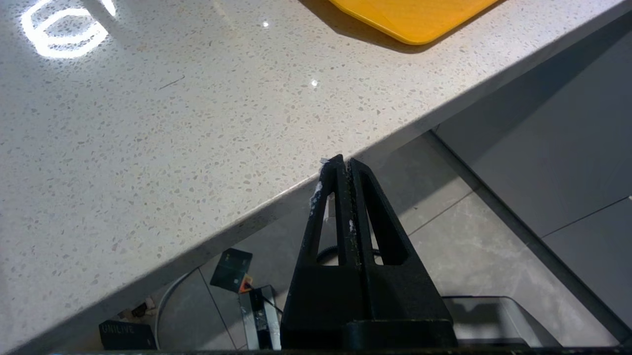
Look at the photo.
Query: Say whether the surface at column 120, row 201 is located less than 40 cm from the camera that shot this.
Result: yes
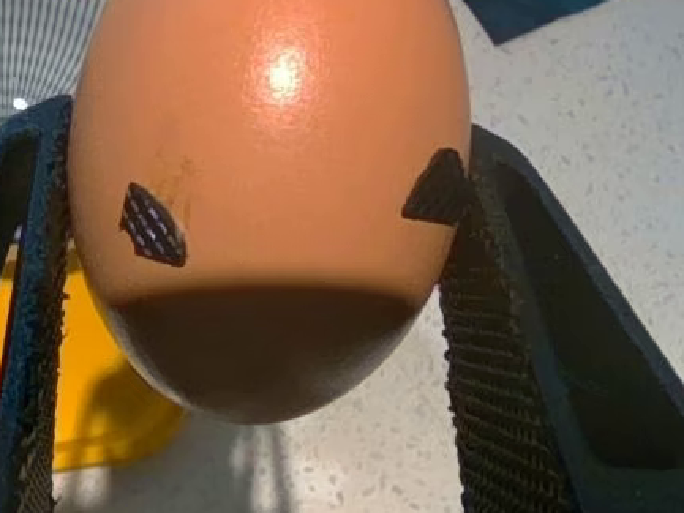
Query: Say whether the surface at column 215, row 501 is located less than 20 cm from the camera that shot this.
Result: no
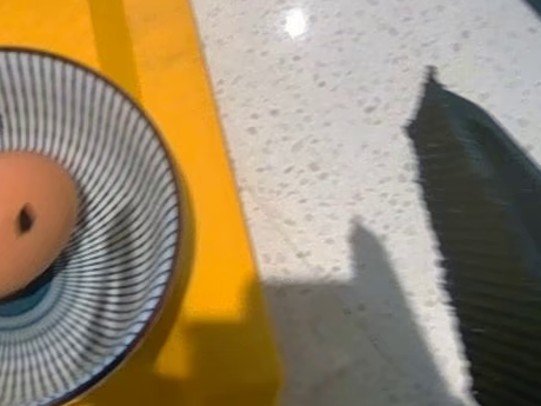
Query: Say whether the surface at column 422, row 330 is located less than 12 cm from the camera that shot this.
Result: no
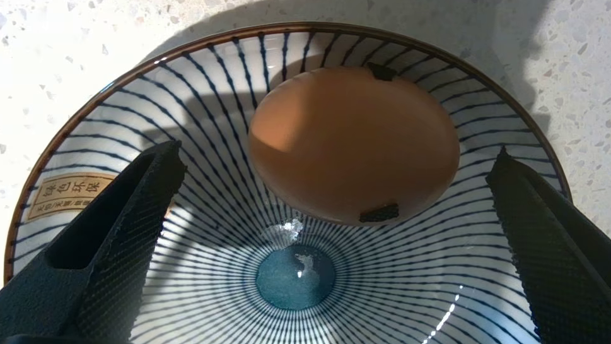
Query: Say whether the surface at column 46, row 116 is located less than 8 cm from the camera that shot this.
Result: no
